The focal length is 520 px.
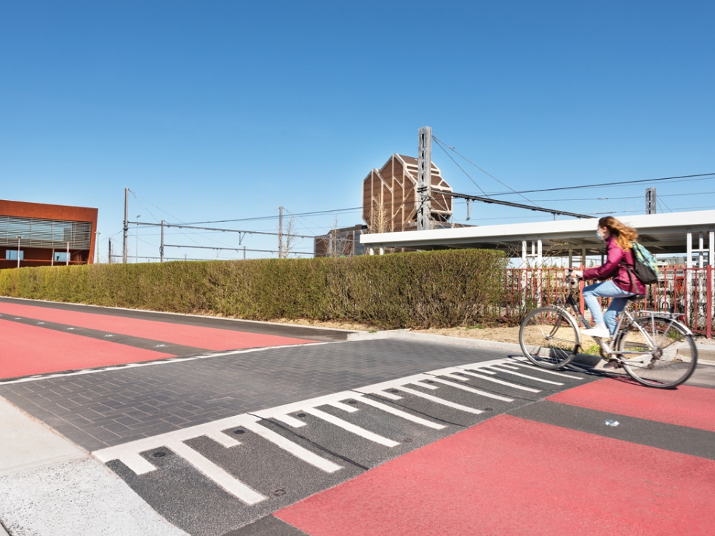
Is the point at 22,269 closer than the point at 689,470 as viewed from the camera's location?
No

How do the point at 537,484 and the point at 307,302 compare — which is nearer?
the point at 537,484

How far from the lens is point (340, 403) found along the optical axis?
5202 mm

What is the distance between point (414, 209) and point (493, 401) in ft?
155

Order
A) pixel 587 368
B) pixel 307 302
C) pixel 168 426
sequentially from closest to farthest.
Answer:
pixel 168 426
pixel 587 368
pixel 307 302

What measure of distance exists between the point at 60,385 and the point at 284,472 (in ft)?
13.7

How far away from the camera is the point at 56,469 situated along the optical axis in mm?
3560

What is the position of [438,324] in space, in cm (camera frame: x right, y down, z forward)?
(204, 141, 1293)

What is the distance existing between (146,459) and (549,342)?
547cm

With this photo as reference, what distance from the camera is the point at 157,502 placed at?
3099 millimetres

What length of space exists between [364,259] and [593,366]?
7.81m

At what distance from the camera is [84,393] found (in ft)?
19.3

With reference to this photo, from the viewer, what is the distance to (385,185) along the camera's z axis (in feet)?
182

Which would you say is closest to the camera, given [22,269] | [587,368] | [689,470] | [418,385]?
[689,470]

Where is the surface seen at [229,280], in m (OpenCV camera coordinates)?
(-4.70, 0.46, 19.30)

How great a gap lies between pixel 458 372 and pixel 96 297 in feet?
87.7

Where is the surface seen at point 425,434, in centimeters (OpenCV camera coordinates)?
(58, 139, 429)

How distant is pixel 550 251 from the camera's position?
25191 millimetres

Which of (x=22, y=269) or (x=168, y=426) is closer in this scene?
(x=168, y=426)

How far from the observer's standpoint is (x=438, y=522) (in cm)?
284

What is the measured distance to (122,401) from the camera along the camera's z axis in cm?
543

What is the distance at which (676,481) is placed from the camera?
10.9 feet

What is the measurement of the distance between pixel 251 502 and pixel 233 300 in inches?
649
